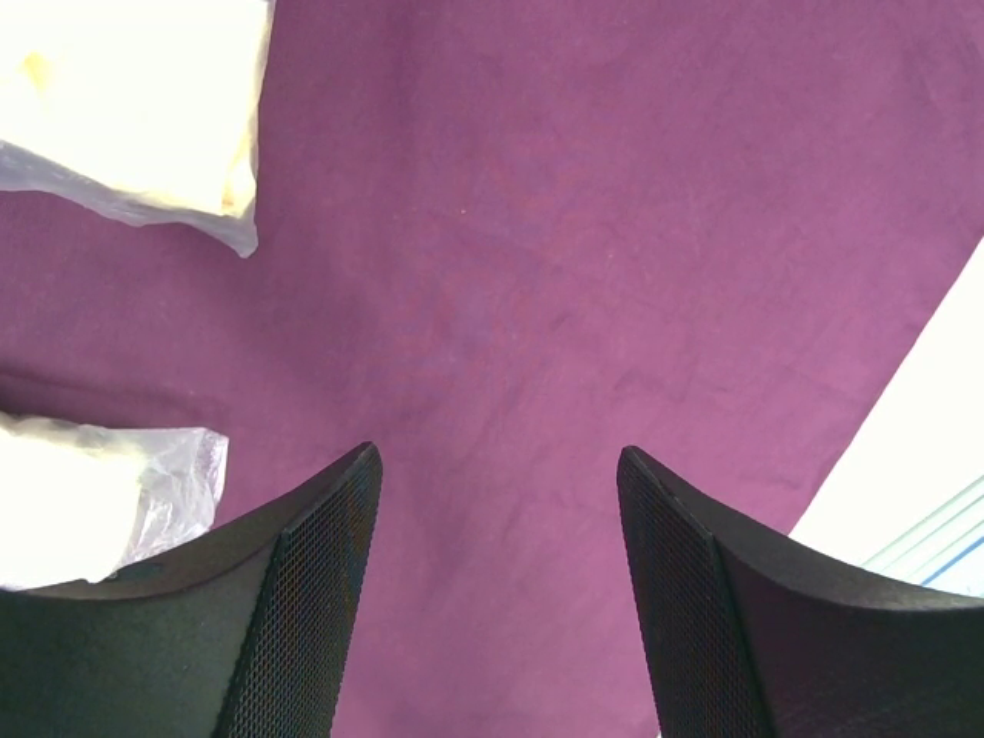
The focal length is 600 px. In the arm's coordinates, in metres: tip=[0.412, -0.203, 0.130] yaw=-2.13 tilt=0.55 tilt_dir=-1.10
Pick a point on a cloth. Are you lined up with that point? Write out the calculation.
Cloth: pixel (569, 231)
Going straight down, the gripper lands at: (416, 321)
Error right in the image ≈ 0.067 m
Error up in the image ≈ 0.035 m
Image right, in the arm's axes = (cos(yaw), sin(yaw)) = (cos(-2.13), sin(-2.13)) = (-0.531, -0.848)
Image up, in the arm's axes = (-sin(yaw), cos(yaw)) = (0.848, -0.531)
Move = error right * image right + error up * image up = 0.067 * (-0.531, -0.848) + 0.035 * (0.848, -0.531) = (-0.006, -0.075) m
New position = tip + move = (0.412, -0.203) + (-0.006, -0.075) = (0.406, -0.278) m
Length of the move = sqrt((-0.006)^2 + (-0.075)^2) = 0.075 m
Lined up (within 0.02 m)? 0.075 >= 0.02, so no
